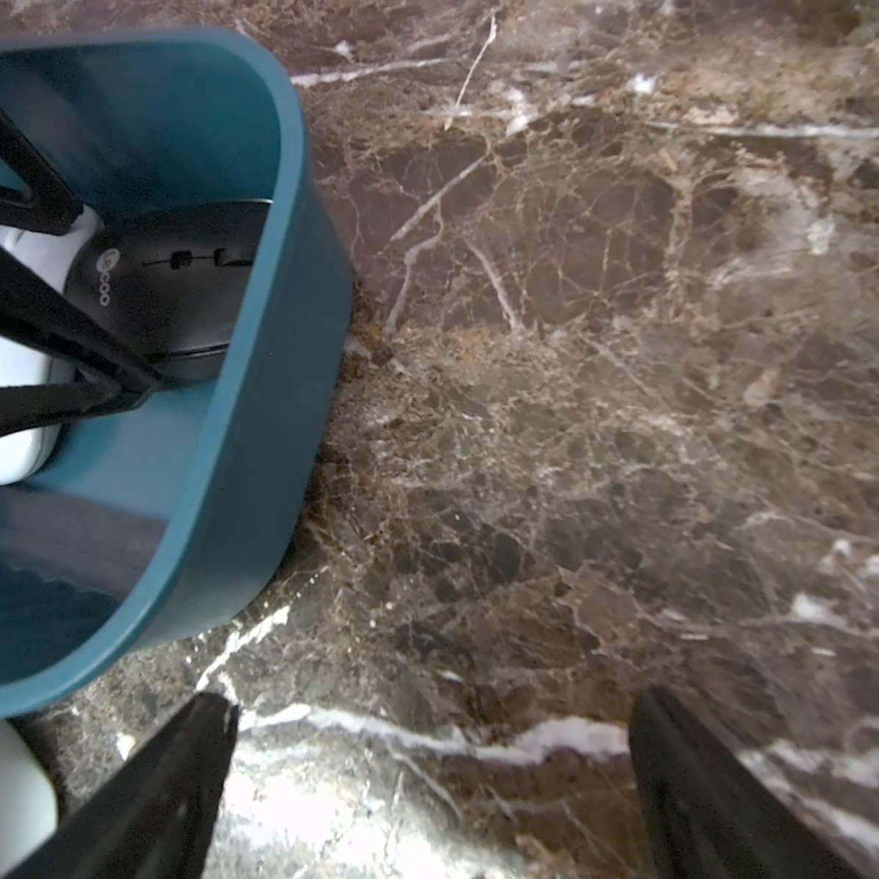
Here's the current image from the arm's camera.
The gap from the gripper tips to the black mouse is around 17 cm.
